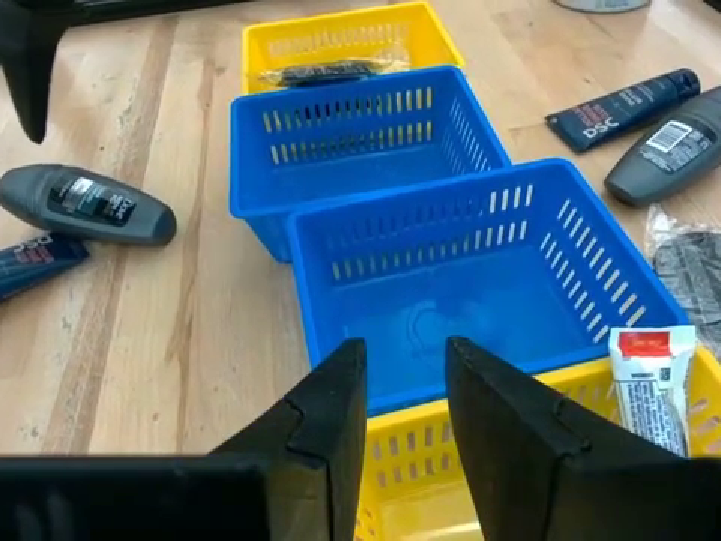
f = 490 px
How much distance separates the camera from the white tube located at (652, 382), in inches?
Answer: Approx. 6.8 inches.
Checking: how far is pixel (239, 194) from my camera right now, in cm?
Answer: Approx. 26.3 centimetres.
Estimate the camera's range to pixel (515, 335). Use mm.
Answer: Approx. 257 millimetres.
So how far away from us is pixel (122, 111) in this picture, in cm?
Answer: Approx. 42.7 centimetres.
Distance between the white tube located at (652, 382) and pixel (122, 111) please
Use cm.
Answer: Approx. 44.4 centimetres.
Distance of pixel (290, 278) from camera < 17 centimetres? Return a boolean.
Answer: False
